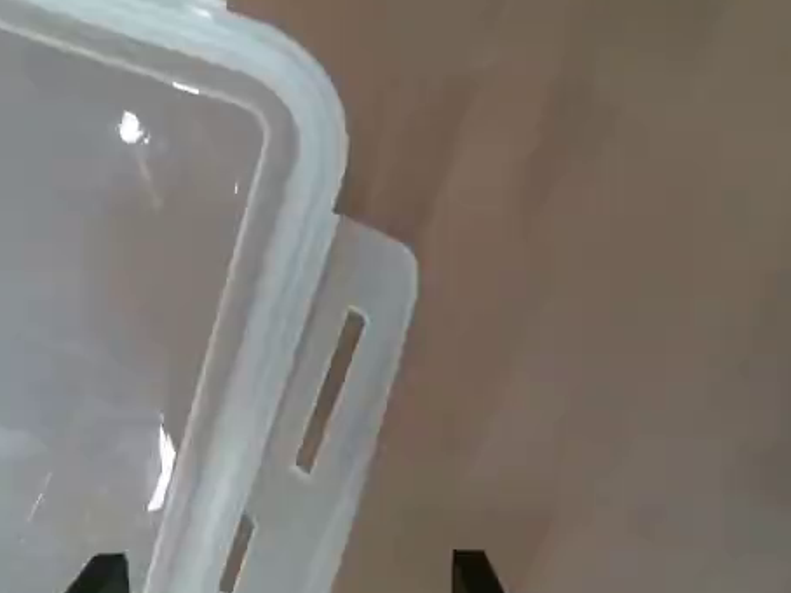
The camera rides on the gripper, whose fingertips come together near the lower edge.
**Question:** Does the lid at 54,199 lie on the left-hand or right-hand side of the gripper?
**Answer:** Left.

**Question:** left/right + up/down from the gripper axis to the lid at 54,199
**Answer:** Left: 9.3 cm and up: 9.1 cm.

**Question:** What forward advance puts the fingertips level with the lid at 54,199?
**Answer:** 9.9 cm.

